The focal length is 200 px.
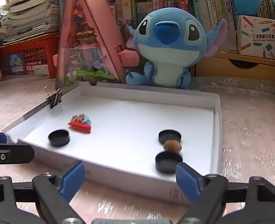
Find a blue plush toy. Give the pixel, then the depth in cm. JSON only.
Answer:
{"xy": [168, 45], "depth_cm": 35.9}

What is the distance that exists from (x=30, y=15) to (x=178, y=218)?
61.0cm

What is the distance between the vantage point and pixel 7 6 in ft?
1.58

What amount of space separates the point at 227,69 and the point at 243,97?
0.08 metres

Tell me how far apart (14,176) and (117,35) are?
37.3 cm

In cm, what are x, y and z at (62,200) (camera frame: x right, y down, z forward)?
(-2.8, 3.3, 6.8)

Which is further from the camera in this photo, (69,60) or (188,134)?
(69,60)

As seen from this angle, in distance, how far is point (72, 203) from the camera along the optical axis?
0.646ft

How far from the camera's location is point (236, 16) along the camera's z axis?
43.9cm

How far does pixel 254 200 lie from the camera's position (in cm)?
6.4

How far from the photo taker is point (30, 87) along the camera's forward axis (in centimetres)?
52.0

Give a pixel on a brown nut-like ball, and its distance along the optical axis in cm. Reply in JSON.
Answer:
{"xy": [172, 146], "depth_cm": 25.9}

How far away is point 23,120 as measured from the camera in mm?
303

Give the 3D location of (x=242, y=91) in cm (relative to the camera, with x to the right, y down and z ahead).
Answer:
(23.6, -4.7, 41.3)

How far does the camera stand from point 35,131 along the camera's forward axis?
0.32 m

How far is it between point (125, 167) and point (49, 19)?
461mm

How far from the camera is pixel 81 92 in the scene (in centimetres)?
44.8

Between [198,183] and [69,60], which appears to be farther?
[69,60]

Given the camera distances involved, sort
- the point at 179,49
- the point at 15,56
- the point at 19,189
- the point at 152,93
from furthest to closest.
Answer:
the point at 15,56
the point at 152,93
the point at 179,49
the point at 19,189
